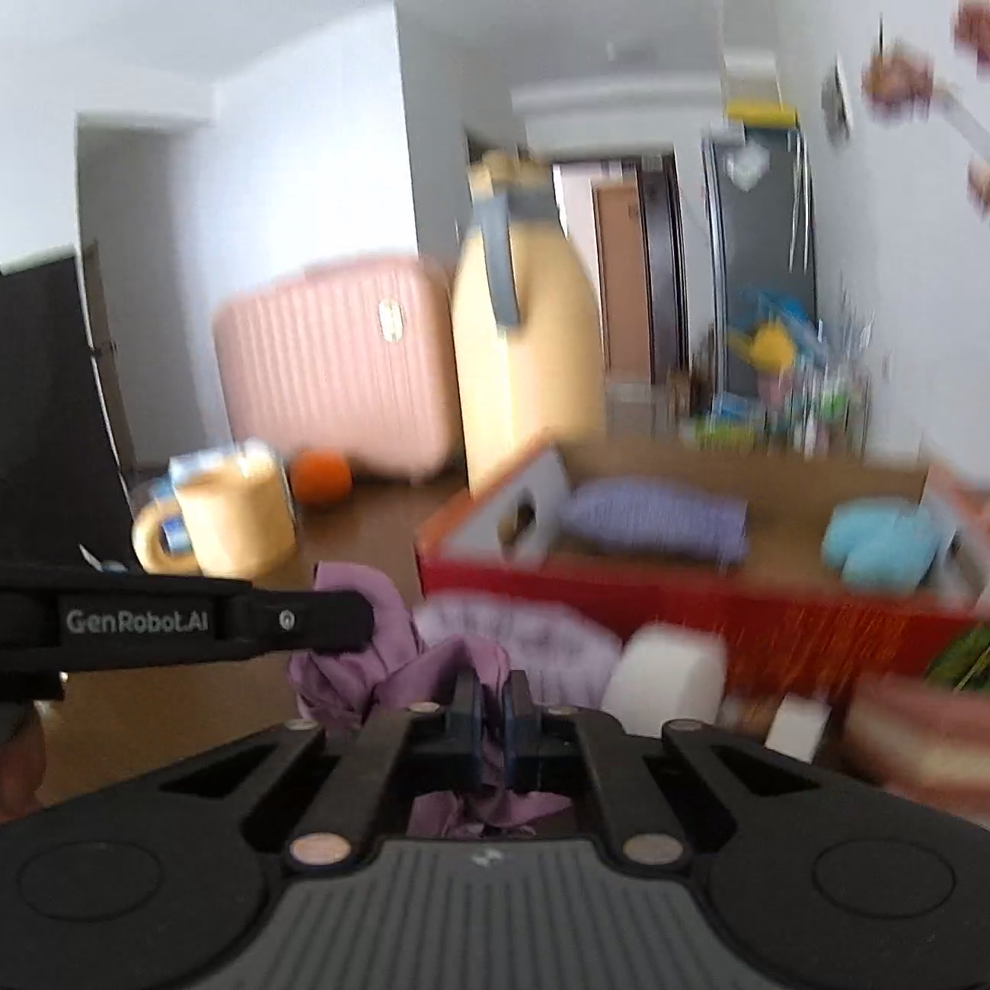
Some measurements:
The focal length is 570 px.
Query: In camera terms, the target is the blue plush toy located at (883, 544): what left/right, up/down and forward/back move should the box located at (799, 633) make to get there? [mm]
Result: right by 131, up by 40, forward by 96
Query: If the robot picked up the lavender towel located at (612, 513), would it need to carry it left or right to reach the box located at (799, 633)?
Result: right
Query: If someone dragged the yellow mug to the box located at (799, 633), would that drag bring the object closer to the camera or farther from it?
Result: closer
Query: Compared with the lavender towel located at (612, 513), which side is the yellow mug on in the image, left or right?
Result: left
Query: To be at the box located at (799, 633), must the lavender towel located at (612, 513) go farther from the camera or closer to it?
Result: closer
